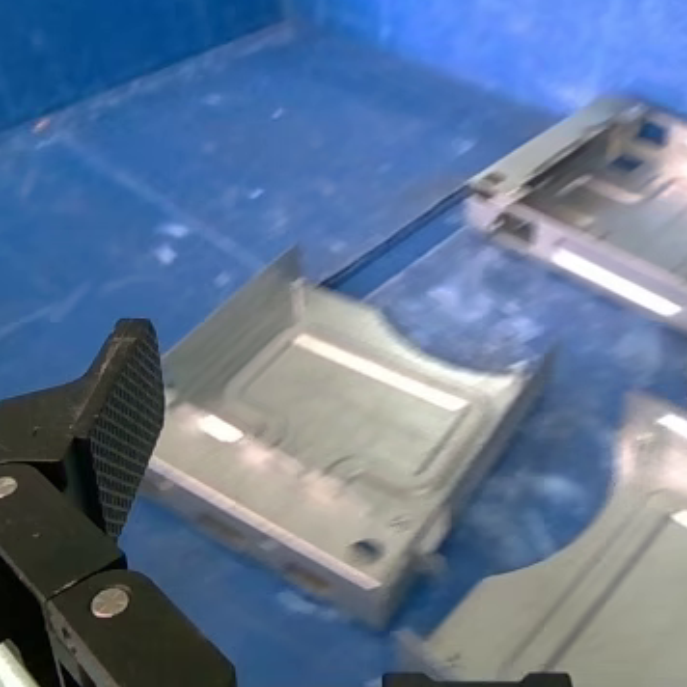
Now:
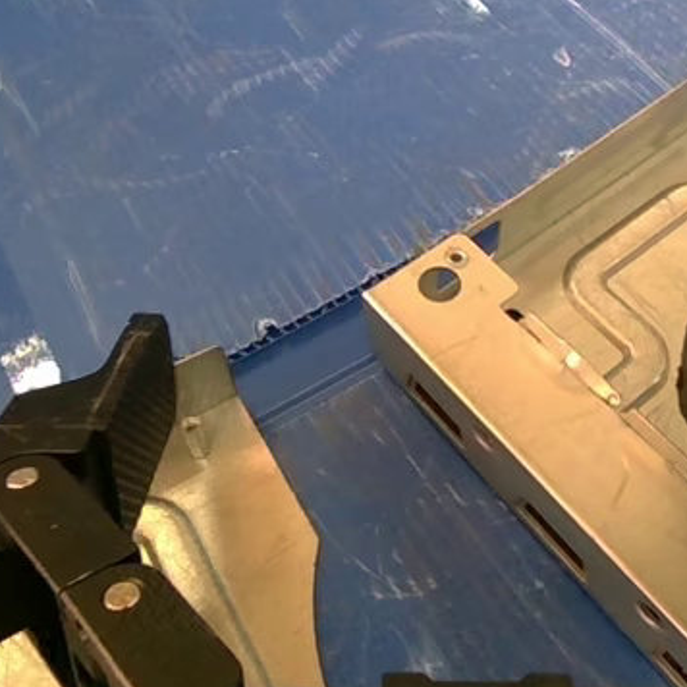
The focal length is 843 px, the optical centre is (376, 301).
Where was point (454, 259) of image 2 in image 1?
hidden
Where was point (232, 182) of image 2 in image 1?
[3, 388]
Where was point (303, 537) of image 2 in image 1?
hidden
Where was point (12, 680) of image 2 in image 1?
out of view
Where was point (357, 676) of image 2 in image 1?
hidden
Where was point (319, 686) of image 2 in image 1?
hidden
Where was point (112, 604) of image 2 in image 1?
on the gripper
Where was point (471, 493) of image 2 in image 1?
[170, 536]
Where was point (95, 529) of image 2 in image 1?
on the gripper
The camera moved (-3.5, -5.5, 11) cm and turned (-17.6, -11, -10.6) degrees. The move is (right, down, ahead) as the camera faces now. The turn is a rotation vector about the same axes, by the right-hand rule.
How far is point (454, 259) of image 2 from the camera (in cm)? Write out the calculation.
Match in image 1: hidden, so can't triangulate
Depth ≈ 16.3 cm
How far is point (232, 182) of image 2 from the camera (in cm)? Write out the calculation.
Match in image 1: (3, 388)
Lens distortion: small
Corrected for the turn = (3, 388) rotated by (17.6, 11, 10.6) degrees = (191, 76)
Disparity in y = 76 - 182 = -106 px
Pixels from centre = 76 - 301 = -225 px
Depth = (focal length * move down - pixels from centre * move ahead) / disparity = (843 * (-5.5) - (-225) * 11) / (-106) = (-4636.5 - (-2475)) / (-106) = -2161.5 / (-106) = 20.4 cm
